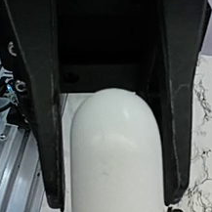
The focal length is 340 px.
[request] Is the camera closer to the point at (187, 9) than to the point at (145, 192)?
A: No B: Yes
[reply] A
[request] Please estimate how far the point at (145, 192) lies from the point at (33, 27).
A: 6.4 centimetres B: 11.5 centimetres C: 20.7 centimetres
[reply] A
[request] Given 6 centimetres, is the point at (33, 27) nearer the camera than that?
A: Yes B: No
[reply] B
